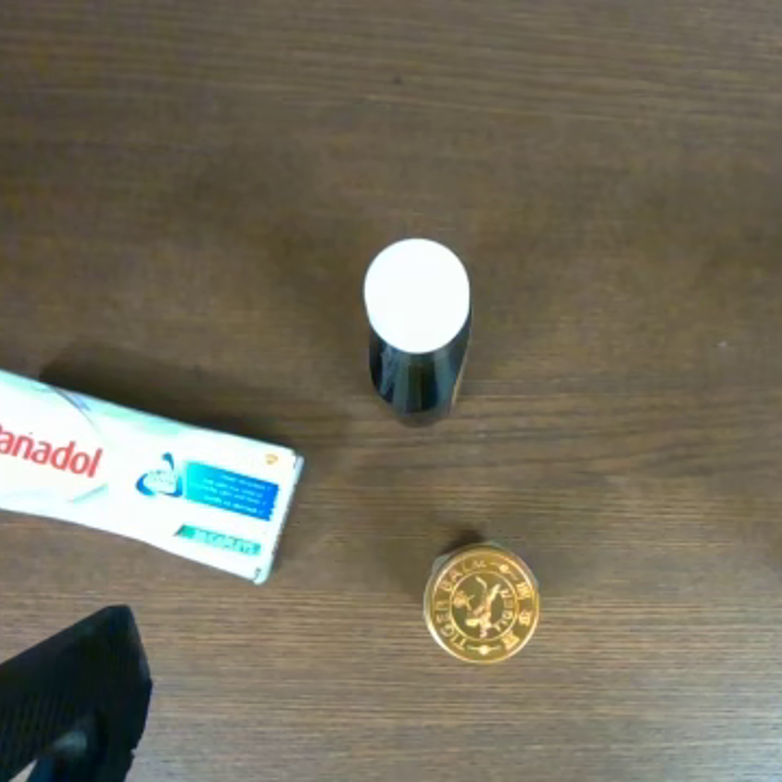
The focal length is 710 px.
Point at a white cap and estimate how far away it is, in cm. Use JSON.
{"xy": [415, 274], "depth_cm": 20.1}
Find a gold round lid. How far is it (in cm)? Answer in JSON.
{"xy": [483, 589], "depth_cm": 24.4}
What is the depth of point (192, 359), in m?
0.303
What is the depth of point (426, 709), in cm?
28.3
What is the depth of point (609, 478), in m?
0.306
